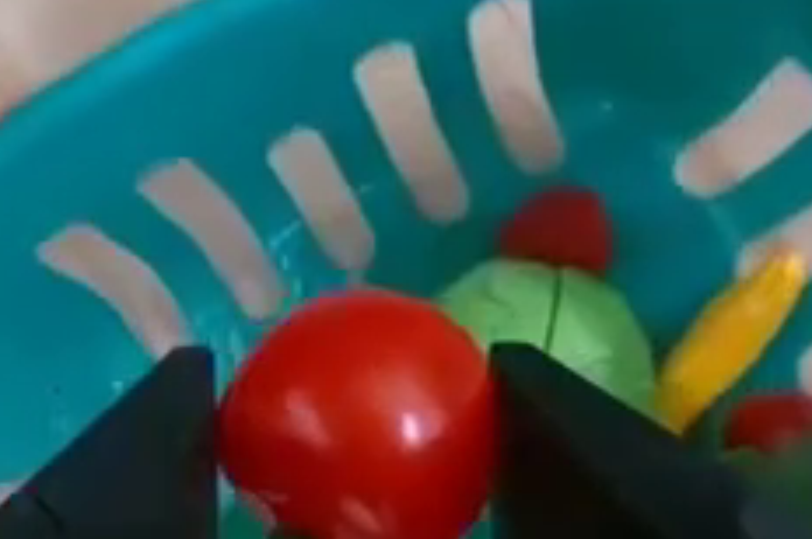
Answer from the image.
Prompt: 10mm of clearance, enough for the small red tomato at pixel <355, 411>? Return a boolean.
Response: False

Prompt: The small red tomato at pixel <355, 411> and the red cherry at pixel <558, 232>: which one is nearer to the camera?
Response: The small red tomato.

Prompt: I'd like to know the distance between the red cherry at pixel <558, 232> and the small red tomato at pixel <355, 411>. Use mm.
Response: About 175mm.

